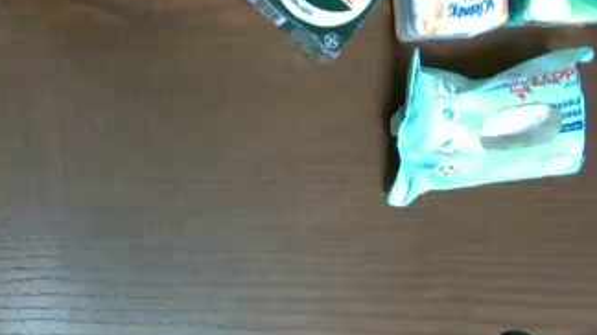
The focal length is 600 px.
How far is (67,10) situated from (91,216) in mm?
106

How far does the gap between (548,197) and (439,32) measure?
130mm

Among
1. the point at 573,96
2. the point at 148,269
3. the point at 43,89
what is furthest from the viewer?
the point at 573,96

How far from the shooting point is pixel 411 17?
1.051 feet

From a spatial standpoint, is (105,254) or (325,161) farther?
(325,161)

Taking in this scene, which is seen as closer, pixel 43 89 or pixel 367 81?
pixel 43 89

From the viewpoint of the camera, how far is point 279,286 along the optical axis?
0.33 meters

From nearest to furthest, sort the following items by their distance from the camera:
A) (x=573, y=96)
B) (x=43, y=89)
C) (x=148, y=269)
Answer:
(x=43, y=89), (x=148, y=269), (x=573, y=96)

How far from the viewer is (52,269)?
0.29 meters

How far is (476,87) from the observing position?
32.0 centimetres

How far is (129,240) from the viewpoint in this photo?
11.99 inches

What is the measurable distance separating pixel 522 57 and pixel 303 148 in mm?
141

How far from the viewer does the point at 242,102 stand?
318 mm

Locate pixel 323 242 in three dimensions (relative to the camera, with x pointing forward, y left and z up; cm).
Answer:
(34.0, -1.2, -4.1)

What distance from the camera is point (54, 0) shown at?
0.928ft

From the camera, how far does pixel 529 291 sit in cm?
38.4

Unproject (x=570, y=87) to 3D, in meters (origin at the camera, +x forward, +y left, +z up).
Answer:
(0.332, -0.136, 0.041)

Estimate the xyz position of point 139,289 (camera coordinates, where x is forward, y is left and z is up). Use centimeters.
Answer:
(30.8, 8.4, -6.5)

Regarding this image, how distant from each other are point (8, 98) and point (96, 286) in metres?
0.11

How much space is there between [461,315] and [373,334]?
5.5 cm

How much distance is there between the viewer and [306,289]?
0.34m

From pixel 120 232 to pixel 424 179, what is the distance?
0.16 meters
